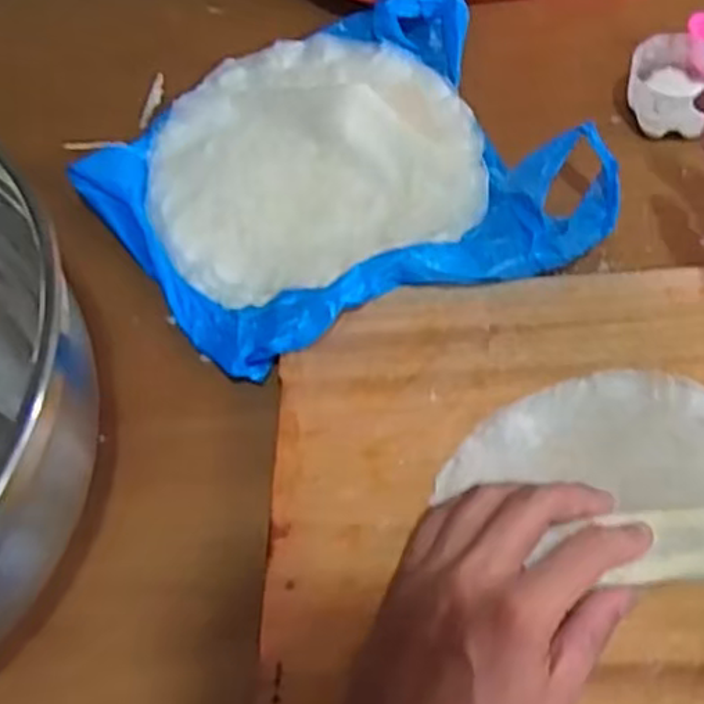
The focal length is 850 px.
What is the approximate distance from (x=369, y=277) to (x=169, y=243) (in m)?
0.145

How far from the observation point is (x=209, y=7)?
0.657m

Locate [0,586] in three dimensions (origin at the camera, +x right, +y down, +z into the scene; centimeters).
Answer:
(-13.1, 9.0, 34.7)

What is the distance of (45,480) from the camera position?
352mm

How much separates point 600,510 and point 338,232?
0.237m

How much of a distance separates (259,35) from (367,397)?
32.7 centimetres

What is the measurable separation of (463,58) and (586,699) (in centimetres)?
41.9

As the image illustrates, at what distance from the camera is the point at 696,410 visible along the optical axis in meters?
0.412

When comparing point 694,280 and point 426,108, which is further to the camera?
point 426,108

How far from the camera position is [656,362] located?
43.5 centimetres

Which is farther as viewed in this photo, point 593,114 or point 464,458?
point 593,114

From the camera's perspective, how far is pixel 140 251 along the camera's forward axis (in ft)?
1.776

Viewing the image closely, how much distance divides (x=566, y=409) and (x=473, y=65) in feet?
0.899

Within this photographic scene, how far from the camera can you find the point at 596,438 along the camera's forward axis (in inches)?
16.34

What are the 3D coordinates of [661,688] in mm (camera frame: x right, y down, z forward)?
(139, 149, 362)

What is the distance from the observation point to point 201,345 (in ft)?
1.653

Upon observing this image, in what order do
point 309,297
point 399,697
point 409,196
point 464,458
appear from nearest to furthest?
point 399,697, point 464,458, point 309,297, point 409,196

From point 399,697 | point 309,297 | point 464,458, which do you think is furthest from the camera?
point 309,297

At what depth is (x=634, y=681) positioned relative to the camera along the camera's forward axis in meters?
0.365

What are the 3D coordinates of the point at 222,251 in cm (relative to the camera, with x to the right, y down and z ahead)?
(-7.5, -6.1, 53.0)

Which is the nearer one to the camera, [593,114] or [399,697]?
[399,697]

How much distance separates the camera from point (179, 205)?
0.552m

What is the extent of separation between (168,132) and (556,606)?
0.407 metres
